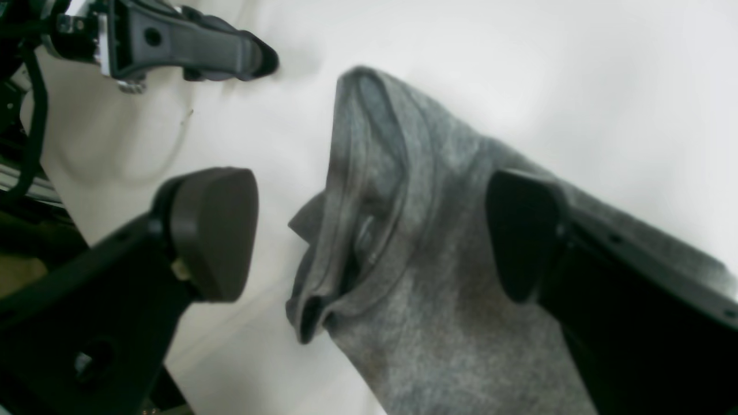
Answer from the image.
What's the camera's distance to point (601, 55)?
approximately 0.234 metres
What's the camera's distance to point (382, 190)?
approximately 0.233 metres
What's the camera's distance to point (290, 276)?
approximately 0.262 metres
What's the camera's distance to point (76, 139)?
approximately 0.416 metres
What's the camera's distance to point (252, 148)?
approximately 0.315 metres
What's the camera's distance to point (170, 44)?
approximately 0.222 metres
